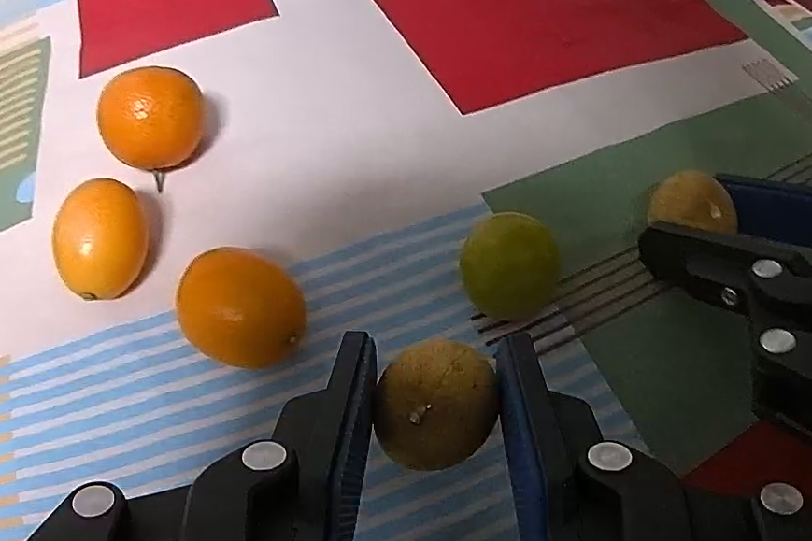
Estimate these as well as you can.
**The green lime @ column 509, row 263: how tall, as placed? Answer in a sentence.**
The green lime @ column 509, row 263 stands 0.023 m high.

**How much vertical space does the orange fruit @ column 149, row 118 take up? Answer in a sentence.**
The orange fruit @ column 149, row 118 rises 0.034 m from the table.

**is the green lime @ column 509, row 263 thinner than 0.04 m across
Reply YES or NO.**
YES

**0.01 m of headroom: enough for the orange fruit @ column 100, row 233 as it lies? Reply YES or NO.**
NO

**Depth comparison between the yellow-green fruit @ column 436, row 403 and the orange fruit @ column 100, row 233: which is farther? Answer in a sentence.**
Of the yellow-green fruit @ column 436, row 403 and the orange fruit @ column 100, row 233, the one sitting further away is the orange fruit.

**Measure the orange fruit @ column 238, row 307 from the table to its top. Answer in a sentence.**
The orange fruit @ column 238, row 307 stands 0.026 m high.

